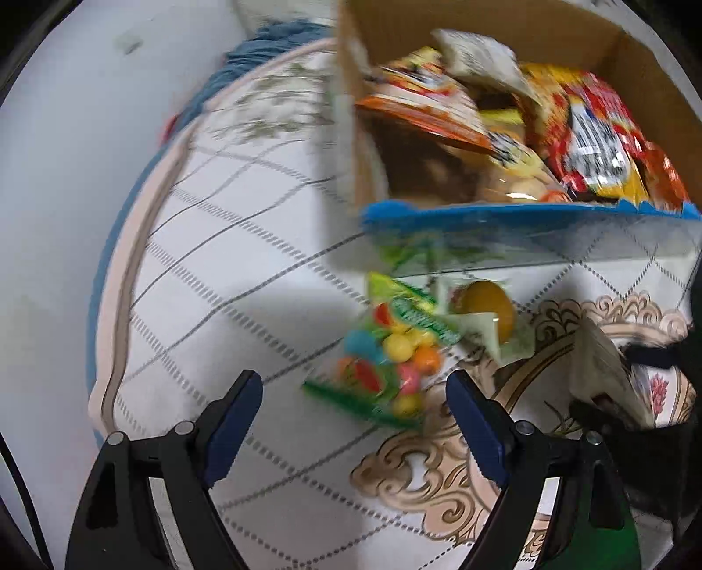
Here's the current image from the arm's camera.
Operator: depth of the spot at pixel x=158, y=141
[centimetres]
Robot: Maybe 52.0 cm.
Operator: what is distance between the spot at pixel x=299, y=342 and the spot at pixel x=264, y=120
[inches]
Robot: It's about 8.4 in.
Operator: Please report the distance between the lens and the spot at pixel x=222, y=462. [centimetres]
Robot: Depth: 6.5 cm.
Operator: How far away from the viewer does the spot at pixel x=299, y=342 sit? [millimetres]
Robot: 154 mm or so.
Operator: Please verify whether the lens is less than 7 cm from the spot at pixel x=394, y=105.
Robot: No.
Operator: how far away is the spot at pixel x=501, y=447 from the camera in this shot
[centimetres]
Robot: About 6.1 cm.
